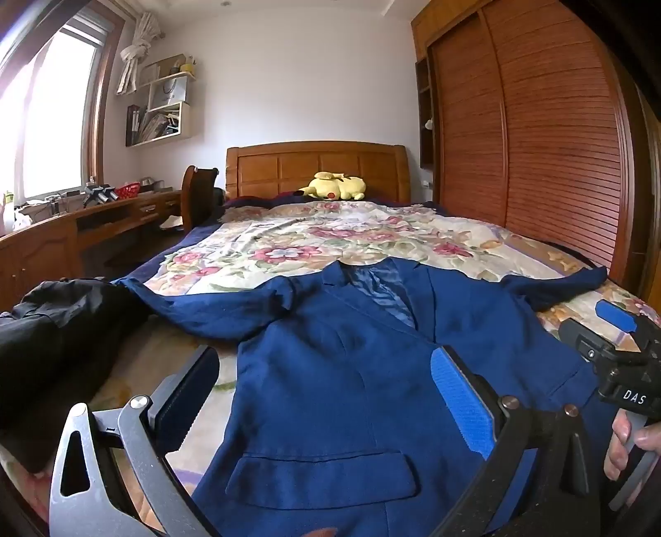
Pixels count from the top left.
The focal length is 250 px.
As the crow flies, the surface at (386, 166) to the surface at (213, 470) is 203 centimeters.
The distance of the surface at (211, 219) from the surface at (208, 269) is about 85 centimeters.
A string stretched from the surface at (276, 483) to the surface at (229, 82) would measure 228 centimeters.
